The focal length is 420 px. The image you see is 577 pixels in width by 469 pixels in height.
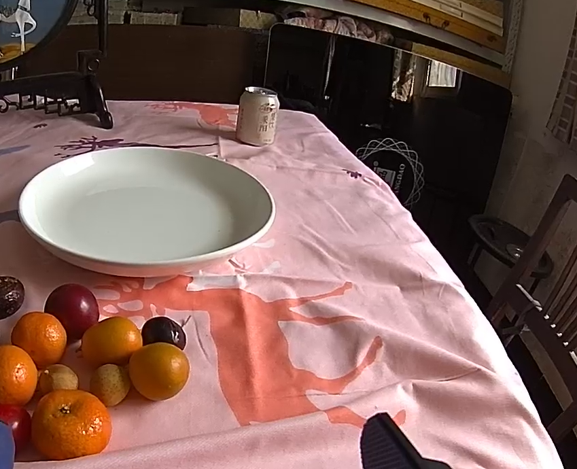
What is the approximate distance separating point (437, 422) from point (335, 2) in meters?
1.420

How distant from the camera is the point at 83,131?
620 mm

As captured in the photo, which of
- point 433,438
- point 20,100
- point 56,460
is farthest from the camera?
point 20,100

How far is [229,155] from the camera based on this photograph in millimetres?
614

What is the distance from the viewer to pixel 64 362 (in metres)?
0.240

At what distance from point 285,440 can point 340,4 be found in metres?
1.461

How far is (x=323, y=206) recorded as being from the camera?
1.697 ft

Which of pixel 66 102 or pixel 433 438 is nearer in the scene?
pixel 433 438

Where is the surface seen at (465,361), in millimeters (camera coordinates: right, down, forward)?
(147, 94, 307)

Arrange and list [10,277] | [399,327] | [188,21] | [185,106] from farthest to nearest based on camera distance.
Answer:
[188,21] → [185,106] → [399,327] → [10,277]

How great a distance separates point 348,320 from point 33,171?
421mm

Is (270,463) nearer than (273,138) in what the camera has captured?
Yes

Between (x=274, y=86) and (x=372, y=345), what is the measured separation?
3.783 feet

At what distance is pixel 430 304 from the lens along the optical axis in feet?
1.253

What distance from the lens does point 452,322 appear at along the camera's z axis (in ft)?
1.196

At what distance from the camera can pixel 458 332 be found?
35.3 cm

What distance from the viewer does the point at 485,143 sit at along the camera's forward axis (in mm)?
1490

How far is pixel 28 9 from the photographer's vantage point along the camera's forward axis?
0.536 metres

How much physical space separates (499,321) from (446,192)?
0.763 m

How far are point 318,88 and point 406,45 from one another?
0.408 metres

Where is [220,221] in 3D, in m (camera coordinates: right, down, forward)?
(-0.070, -0.013, 0.431)

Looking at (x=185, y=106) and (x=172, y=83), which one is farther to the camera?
(x=172, y=83)

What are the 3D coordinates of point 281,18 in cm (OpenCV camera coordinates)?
(1.7, -79.8, 140.3)
